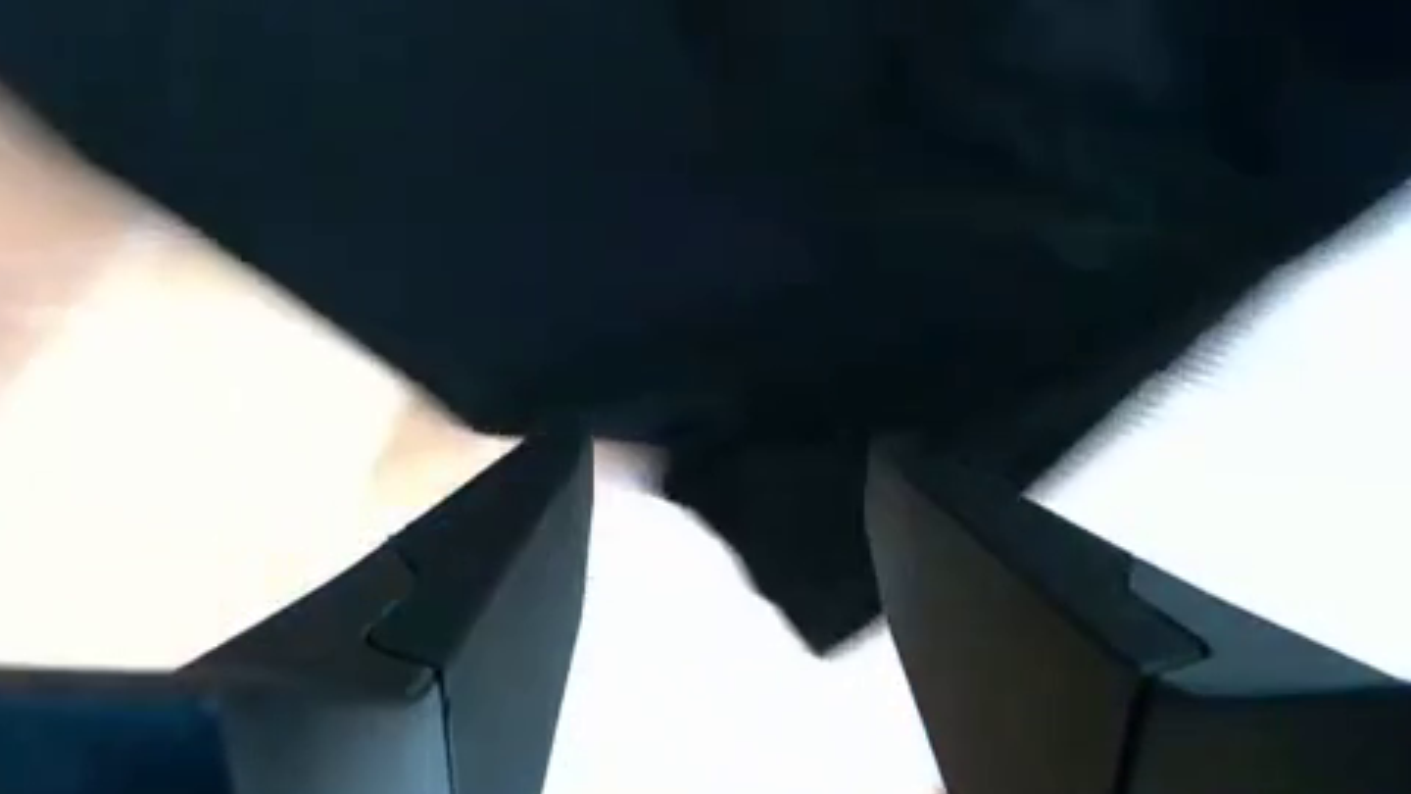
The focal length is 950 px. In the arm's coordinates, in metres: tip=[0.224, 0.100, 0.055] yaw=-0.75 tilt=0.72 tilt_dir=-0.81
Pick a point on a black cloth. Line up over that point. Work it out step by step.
Black cloth: pixel (774, 124)
Going straight down, the gripper lands at: (420, 322)
Gap right in the picture: about 0.063 m
Gap up in the picture: about 0.027 m
Picture right, in the arm's axes = (cos(yaw), sin(yaw)) = (cos(-0.75), sin(-0.75)) = (0.732, -0.682)
Picture up, in the arm's axes = (-sin(yaw), cos(yaw)) = (0.682, 0.732)
Move = gap right * picture right + gap up * picture up = 0.063 * (0.732, -0.682) + 0.027 * (0.682, 0.732) = (0.065, -0.023) m
Target = tip + move = (0.224, 0.100) + (0.065, -0.023) = (0.289, 0.077) m
Distance to move = sqrt(0.065^2 + (-0.023)^2) = 0.069 m
Lined up before the move (within 0.02 m)? 0.069 >= 0.02, so no
